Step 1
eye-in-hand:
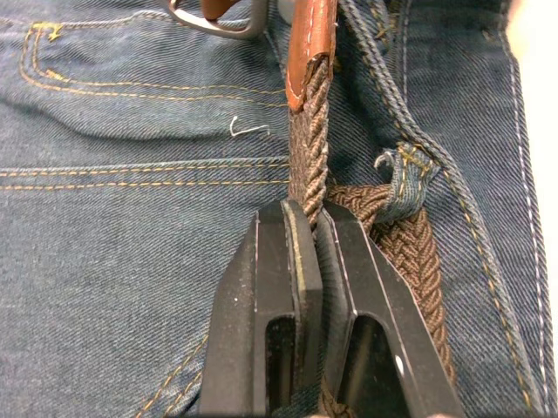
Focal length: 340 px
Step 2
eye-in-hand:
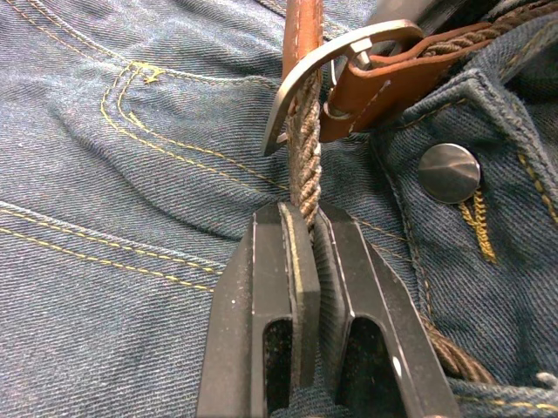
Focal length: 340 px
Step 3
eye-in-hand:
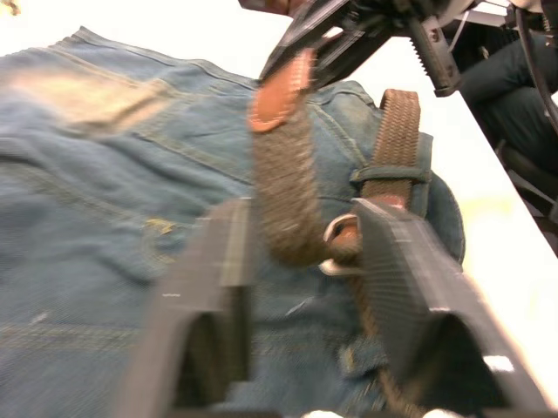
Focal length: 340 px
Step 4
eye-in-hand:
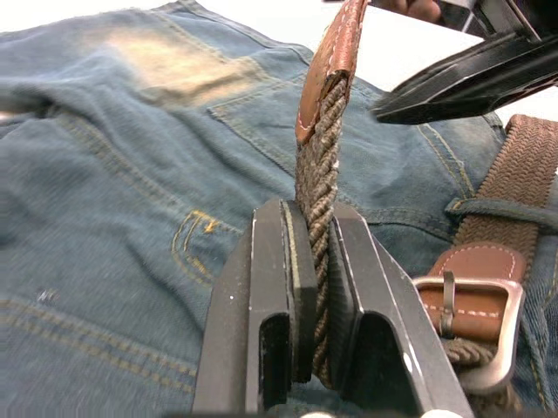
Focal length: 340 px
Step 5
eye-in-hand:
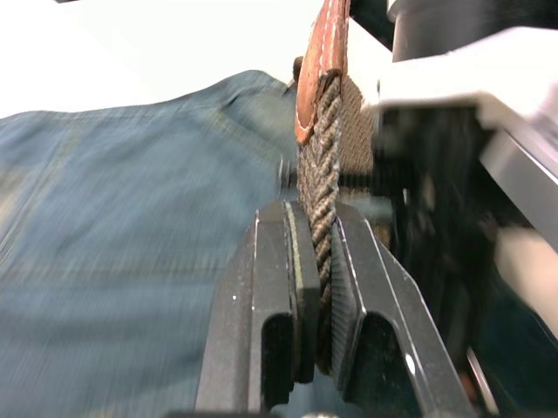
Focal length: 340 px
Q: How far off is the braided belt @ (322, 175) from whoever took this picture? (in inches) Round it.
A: ~3 in.
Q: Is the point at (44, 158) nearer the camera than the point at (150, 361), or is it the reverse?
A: The point at (150, 361).
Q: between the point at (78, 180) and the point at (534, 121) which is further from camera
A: The point at (78, 180).
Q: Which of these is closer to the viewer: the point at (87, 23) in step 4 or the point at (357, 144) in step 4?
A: The point at (357, 144) in step 4.
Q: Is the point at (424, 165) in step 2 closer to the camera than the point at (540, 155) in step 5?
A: No.
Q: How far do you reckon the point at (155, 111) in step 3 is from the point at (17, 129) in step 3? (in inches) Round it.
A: ~5 in.
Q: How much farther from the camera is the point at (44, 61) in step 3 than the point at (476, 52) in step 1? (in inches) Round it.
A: 11 in.
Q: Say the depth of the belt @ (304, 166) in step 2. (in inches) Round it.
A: ~3 in.
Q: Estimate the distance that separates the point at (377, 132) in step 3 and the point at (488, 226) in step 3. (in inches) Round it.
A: ~5 in.
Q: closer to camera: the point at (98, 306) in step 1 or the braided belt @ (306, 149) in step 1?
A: The braided belt @ (306, 149) in step 1.
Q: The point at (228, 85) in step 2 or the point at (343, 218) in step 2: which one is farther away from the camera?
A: The point at (228, 85) in step 2.
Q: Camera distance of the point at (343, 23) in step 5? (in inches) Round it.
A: ~3 in.
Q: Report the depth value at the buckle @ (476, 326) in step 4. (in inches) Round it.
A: ~4 in.
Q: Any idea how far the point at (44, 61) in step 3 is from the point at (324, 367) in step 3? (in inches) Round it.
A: ~17 in.
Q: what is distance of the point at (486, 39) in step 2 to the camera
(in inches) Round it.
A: ~3 in.
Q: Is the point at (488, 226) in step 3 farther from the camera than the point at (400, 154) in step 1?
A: Yes.
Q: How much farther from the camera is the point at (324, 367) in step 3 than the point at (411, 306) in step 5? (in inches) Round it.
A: 5 in.
